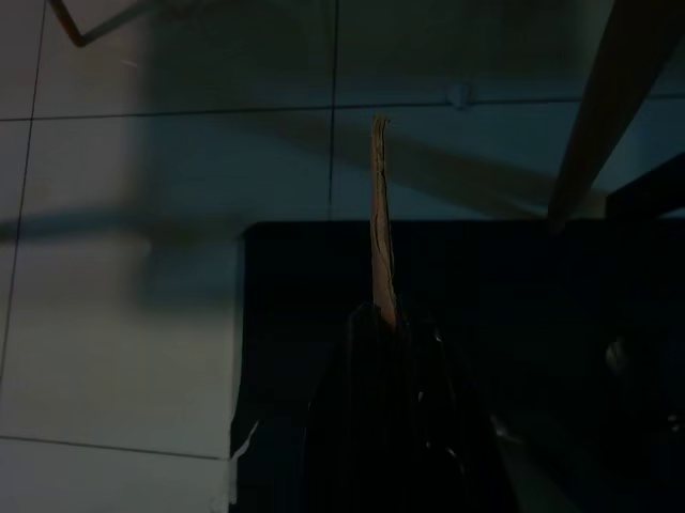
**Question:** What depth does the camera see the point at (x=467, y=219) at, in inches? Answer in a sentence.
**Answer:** The point at (x=467, y=219) sits 27.3 in from the camera.

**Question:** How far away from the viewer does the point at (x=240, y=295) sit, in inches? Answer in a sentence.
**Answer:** Looking through the camera, the point at (x=240, y=295) is about 29.4 in away.

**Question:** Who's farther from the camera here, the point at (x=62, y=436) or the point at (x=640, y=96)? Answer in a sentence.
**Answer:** Measured from the camera, the farther of the point at (x=62, y=436) and the point at (x=640, y=96) is the point at (x=62, y=436).

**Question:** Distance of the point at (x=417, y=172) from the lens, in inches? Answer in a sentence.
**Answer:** Relative to the camera, the point at (x=417, y=172) sits at a depth of 28.3 in.

